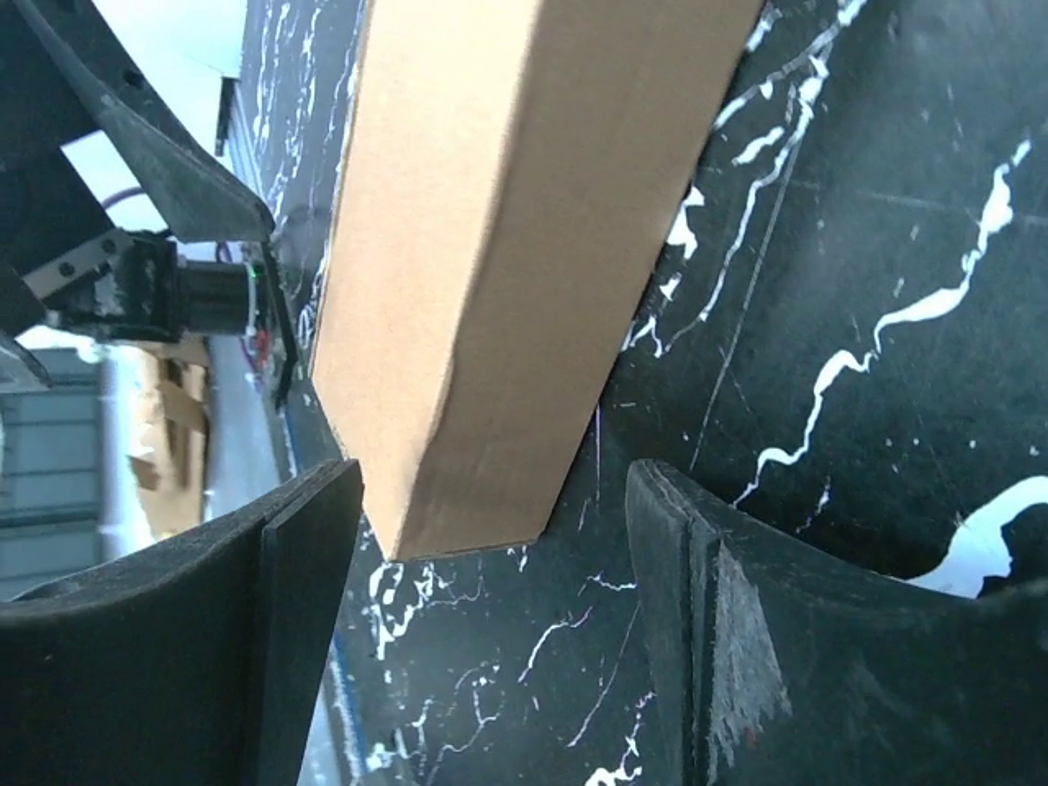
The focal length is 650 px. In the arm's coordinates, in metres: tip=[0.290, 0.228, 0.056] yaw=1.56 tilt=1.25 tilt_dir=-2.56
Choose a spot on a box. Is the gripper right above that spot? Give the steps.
Box: at (529, 135)
Going straight down, the gripper lands at: (626, 464)
Gap right in the image: about 0.027 m (as if seen from straight overhead; perspective puts the point's pixel left of the landing spot)
Gap up in the image: about 0.067 m
Image right, in the arm's axes = (cos(yaw), sin(yaw)) = (cos(1.56), sin(1.56)) = (0.011, 1.000)
Image up, in the arm's axes = (-sin(yaw), cos(yaw)) = (-1.000, 0.011)
Move = gap right * image right + gap up * image up = 0.027 * (0.011, 1.000) + 0.067 * (-1.000, 0.011) = (-0.067, 0.028) m
Target = tip + move = (0.290, 0.228) + (-0.067, 0.028) = (0.223, 0.256) m
Length of the move = sqrt((-0.067)^2 + 0.028^2) = 0.073 m
Lined up (within 0.02 m)? 0.073 >= 0.02, so no
